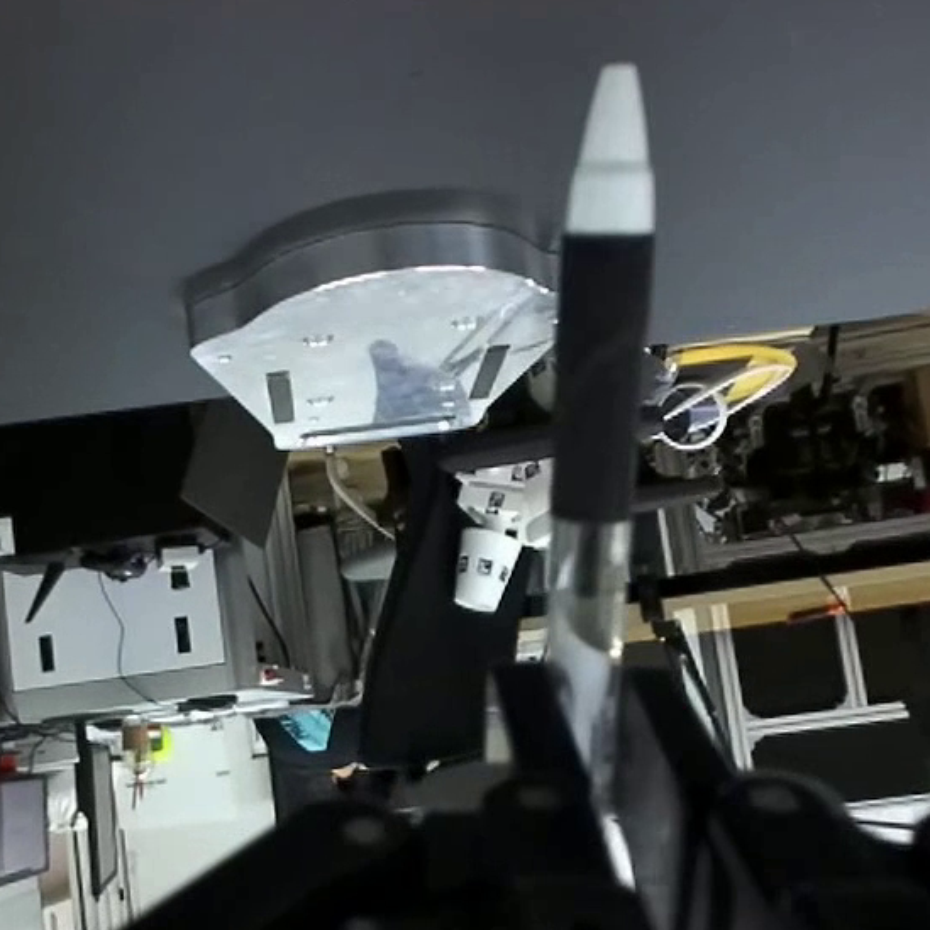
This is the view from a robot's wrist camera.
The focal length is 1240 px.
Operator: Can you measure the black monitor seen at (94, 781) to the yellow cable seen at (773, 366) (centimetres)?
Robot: The distance is about 263.3 centimeters.
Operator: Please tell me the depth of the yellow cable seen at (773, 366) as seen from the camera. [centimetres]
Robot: About 170.0 centimeters from the camera.
